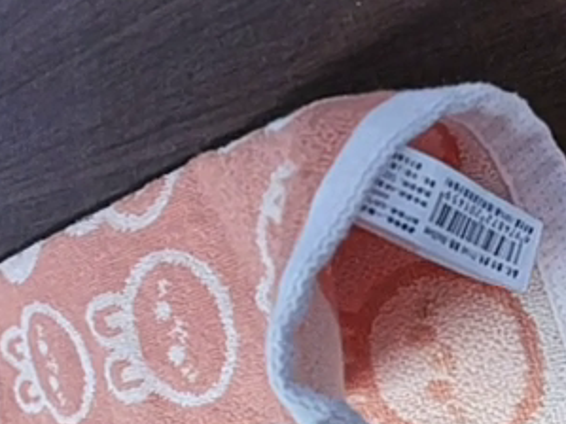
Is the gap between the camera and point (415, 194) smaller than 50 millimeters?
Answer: No.
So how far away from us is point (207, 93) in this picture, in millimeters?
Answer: It's about 193 millimeters away.
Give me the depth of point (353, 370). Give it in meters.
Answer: 0.165 meters from the camera.
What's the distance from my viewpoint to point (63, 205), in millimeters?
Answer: I'd say 241 millimeters.
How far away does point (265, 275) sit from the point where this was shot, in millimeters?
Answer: That's 172 millimeters.
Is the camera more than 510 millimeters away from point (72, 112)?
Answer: No.
